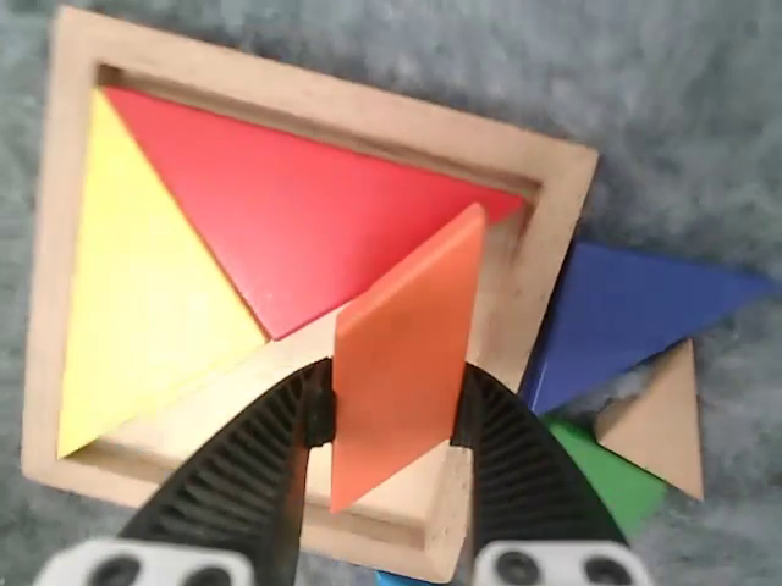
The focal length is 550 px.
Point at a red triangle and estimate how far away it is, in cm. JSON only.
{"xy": [307, 208], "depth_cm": 12.5}
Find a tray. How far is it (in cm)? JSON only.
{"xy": [552, 256], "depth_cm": 12.7}
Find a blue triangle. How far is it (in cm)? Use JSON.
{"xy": [623, 311], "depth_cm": 13.1}
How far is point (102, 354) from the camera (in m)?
0.139
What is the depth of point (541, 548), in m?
0.076
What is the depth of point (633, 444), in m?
0.141
